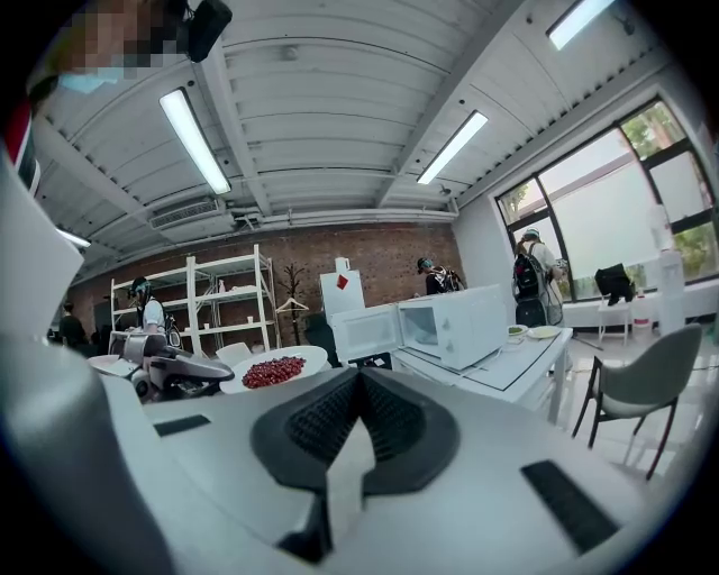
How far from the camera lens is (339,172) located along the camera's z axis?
5.933 feet

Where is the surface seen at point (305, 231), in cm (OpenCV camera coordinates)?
(-87.1, -84.9, 262.1)

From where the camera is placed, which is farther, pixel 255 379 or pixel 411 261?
pixel 411 261

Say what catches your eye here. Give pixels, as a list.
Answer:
- plate (276, 370)

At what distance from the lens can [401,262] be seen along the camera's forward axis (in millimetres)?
2847

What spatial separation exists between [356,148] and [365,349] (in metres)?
2.02

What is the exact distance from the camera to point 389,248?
9.358 ft

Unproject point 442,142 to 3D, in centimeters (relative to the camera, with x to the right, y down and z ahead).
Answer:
(100.3, -170.6, 155.2)

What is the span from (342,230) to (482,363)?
266.5 centimetres

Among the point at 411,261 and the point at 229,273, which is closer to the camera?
the point at 229,273

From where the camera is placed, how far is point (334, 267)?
2.62 metres

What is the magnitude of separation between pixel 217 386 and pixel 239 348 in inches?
66.23

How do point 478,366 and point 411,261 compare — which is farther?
point 411,261

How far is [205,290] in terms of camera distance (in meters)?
2.04

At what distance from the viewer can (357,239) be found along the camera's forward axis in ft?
9.10

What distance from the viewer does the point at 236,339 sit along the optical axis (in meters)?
2.09

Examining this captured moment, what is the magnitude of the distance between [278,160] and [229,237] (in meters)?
1.57

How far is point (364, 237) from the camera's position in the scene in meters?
2.81
